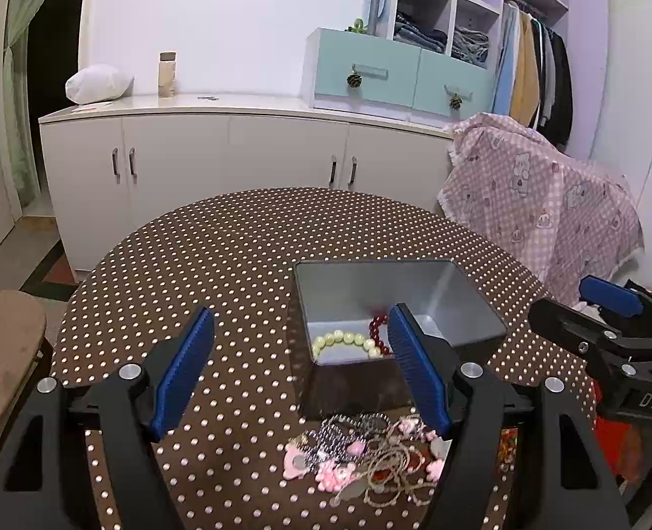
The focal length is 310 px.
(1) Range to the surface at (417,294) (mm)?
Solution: It's 272 millimetres away.
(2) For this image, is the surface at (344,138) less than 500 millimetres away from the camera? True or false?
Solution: false
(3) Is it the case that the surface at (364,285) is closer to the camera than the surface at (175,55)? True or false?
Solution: true
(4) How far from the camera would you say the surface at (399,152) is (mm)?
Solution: That's 989 millimetres.
